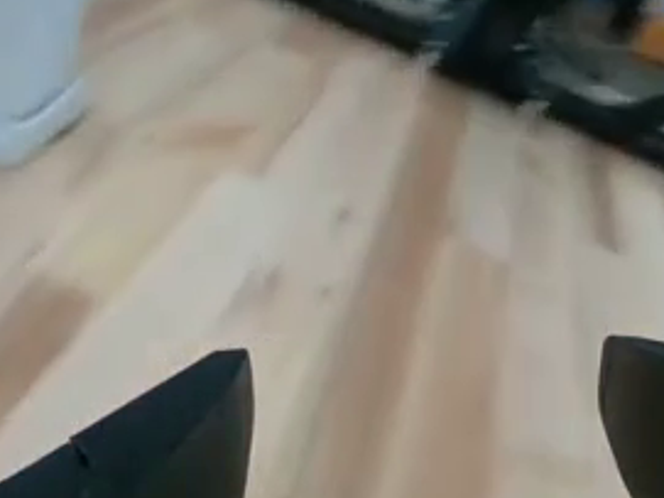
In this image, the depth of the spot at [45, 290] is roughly 32.5 centimeters.
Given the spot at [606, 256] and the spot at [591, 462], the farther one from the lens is the spot at [606, 256].
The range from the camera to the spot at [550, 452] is 35.3 centimeters.
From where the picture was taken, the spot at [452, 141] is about 61.9 centimeters away.
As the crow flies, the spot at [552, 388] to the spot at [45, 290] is 24.3 centimeters.
